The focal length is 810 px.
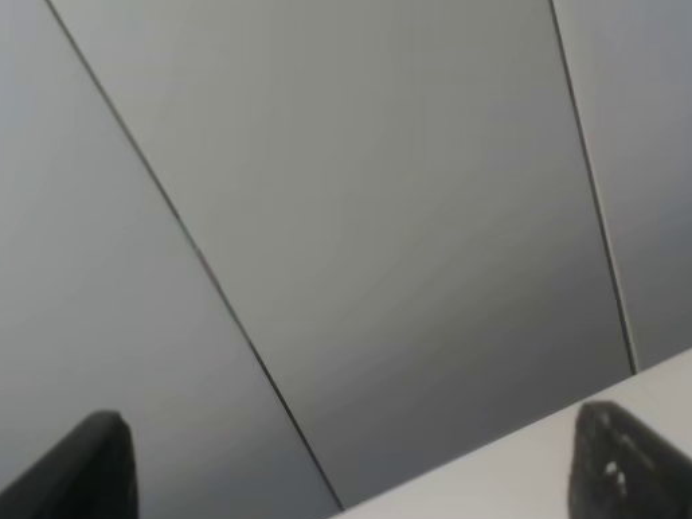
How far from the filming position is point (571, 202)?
66.2 centimetres

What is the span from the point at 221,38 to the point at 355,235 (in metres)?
0.185

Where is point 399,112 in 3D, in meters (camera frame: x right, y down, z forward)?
(0.038, -0.103, 0.571)

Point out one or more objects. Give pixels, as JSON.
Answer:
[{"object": "tabletop", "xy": [665, 404]}]

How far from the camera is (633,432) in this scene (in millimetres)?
110

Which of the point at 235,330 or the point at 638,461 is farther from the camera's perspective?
the point at 235,330

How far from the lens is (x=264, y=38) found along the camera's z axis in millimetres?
514

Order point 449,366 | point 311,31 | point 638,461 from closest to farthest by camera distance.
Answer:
point 638,461, point 311,31, point 449,366

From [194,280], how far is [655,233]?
0.394m

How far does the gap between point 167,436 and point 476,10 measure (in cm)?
40.9

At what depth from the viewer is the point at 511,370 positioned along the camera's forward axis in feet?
2.447

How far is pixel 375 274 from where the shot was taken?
2.112ft

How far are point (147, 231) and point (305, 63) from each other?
159 mm

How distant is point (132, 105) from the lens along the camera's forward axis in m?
0.512

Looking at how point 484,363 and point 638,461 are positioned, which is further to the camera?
point 484,363

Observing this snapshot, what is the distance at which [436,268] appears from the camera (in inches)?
25.88

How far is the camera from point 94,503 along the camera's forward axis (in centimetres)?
10.3

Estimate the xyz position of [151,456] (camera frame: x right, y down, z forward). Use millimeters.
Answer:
(-161, 163, 677)
